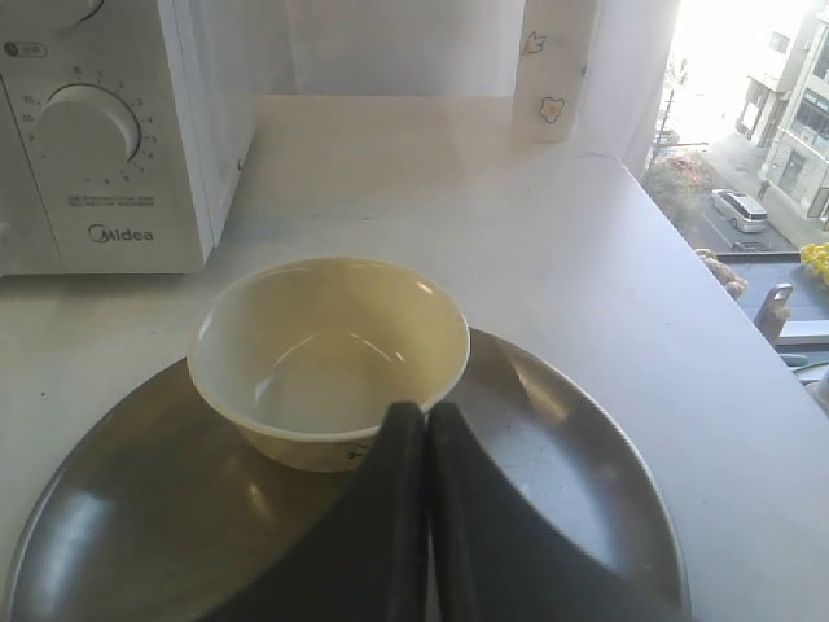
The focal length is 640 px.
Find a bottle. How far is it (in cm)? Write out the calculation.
Position in the image: (560, 26)
Edges: (519, 64), (587, 73)
Span in the image = √((587 - 519)² + (73 - 64)²) = 69 px
Actual span ≈ 6.3 cm
Depth = focal length × actual span / span in the image = 640 × 6.3 / 69 = 58.4 cm
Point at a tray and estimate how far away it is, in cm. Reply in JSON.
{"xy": [162, 512], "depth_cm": 28.5}
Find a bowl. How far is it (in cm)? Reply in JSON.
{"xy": [303, 353], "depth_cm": 35.4}
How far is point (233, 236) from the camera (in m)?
0.482
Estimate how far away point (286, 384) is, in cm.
34.2
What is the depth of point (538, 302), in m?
0.428
